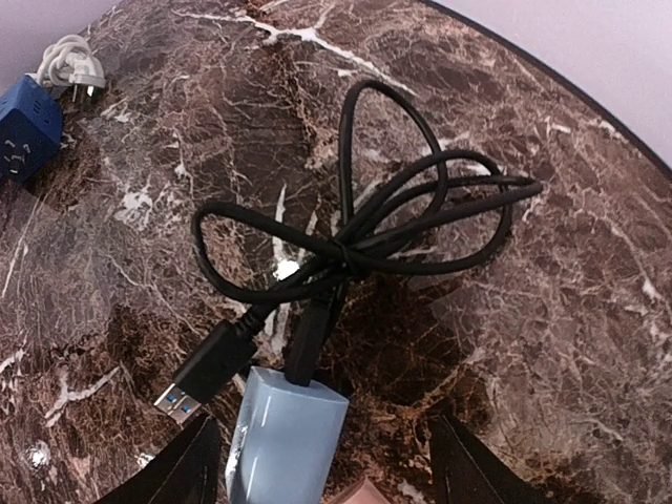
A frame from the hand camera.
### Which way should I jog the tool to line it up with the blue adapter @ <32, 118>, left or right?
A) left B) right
A

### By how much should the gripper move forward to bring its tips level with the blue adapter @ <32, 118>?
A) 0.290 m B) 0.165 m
B

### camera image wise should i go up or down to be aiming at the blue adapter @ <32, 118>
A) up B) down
A

